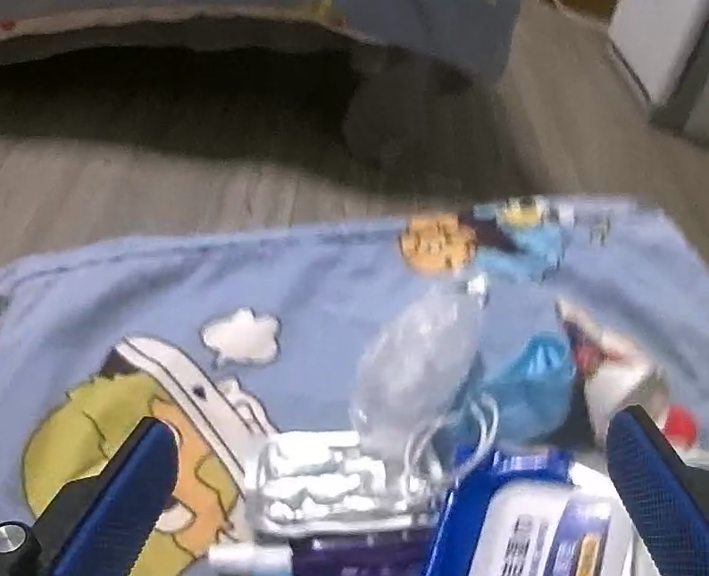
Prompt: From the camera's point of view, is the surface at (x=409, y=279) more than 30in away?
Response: No

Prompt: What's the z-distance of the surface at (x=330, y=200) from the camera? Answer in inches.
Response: 29.2in

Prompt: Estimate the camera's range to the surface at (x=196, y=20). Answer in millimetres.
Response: 684mm

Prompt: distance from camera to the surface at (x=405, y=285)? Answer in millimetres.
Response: 350mm

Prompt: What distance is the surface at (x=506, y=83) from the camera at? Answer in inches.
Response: 40.9in

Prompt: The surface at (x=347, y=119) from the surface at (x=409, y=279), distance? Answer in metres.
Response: 0.505m

